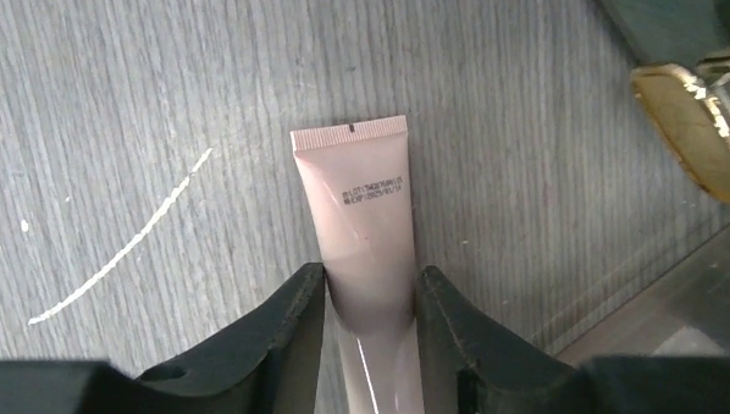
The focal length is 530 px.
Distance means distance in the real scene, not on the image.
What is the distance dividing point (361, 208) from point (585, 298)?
0.259 ft

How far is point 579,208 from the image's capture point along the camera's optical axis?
0.158 metres

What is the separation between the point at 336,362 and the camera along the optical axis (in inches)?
6.61

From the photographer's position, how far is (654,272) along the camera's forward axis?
0.162 metres

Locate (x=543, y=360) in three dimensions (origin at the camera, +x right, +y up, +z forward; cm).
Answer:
(2.7, -2.3, 7.8)

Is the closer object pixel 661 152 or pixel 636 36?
pixel 636 36

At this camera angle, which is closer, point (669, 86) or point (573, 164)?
point (669, 86)

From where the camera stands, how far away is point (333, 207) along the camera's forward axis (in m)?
0.140

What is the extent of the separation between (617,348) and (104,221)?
0.163 m

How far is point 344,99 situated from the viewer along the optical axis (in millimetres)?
151

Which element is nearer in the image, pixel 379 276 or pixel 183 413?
pixel 183 413

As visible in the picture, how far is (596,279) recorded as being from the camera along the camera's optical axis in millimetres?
162

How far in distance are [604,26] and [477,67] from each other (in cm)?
3.8

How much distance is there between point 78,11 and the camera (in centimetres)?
14.5

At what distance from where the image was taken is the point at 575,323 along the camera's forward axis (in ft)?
0.542

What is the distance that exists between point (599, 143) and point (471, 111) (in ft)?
0.130

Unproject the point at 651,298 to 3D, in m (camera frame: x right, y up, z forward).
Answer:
(0.091, -0.029, 0.163)

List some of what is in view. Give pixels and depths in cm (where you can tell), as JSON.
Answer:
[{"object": "pinkish tube", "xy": [359, 198], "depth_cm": 14.0}, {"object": "gold knob", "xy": [709, 132], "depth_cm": 10.5}, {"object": "clear drawer", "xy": [724, 293]}]
